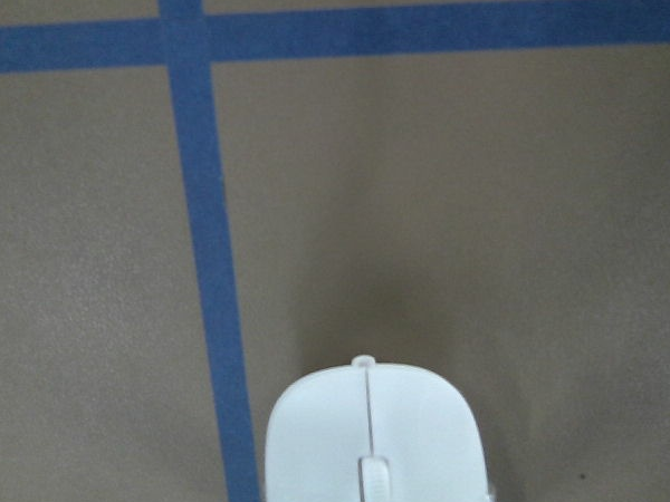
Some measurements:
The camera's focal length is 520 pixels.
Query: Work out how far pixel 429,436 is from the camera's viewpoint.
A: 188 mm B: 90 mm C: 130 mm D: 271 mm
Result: C: 130 mm
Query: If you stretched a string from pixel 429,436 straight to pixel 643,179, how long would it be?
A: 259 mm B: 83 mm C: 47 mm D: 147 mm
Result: B: 83 mm
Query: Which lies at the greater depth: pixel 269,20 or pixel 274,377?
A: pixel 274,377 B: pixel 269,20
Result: A: pixel 274,377
